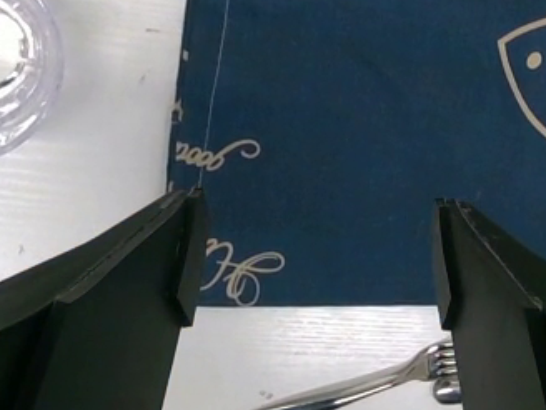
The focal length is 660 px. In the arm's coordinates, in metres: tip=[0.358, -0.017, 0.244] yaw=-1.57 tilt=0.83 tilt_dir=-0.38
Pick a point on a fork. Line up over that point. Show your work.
Fork: at (435, 364)
Going straight down, the gripper lands at: (174, 117)
Offset right in the image ~ 0.175 m
Offset up in the image ~ -0.179 m
Image right, in the arm's axes = (cos(yaw), sin(yaw)) = (cos(-1.57), sin(-1.57)) = (0.001, -1.000)
Image up, in the arm's axes = (-sin(yaw), cos(yaw)) = (1.000, 0.001)
Move = offset right * image right + offset up * image up = 0.175 * (0.001, -1.000) + (-0.179) * (1.000, 0.001) = (-0.179, -0.175) m
Goal = tip + move = (0.358, -0.017) + (-0.179, -0.175) = (0.179, -0.192) m
Distance to move = sqrt((-0.179)**2 + (-0.175)**2) = 0.250 m
Lined up already (within 0.02 m)? 0.250 >= 0.02, so no
